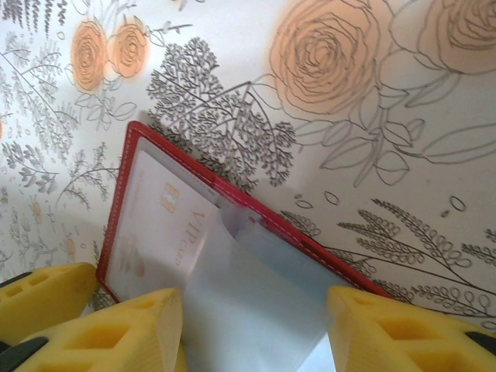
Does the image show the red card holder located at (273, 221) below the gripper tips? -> no
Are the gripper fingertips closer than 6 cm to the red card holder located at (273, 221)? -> yes
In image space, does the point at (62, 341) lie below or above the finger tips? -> below
